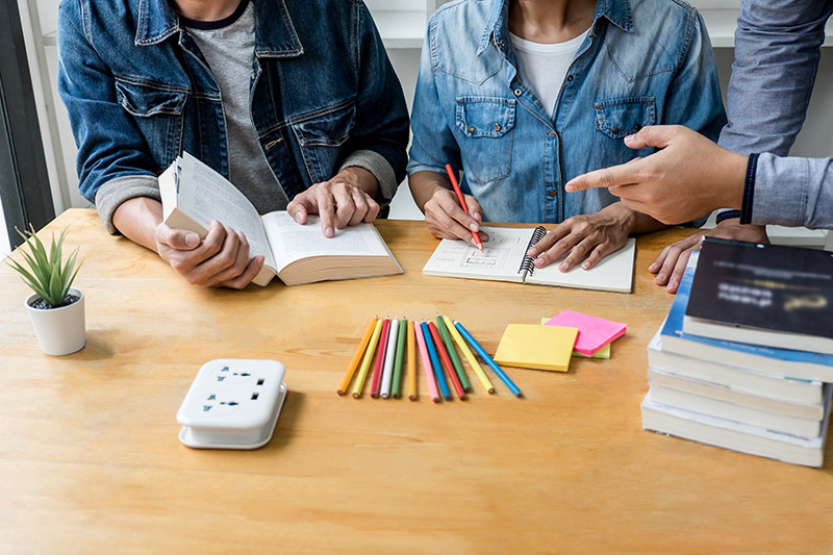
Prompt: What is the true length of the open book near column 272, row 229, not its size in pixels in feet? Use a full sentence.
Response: In the real world, the longest dimension of the open book near column 272, row 229 is about 1.0 feet.

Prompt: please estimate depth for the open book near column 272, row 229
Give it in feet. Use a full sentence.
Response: In this image, the depth of the open book near column 272, row 229 is roughly 4.7 feet.

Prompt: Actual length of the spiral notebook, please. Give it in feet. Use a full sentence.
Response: The estimated length of the spiral notebook is 0.8 feet.

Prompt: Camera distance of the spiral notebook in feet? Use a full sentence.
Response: The camera's distance to the spiral notebook comes out to 4.5 feet.

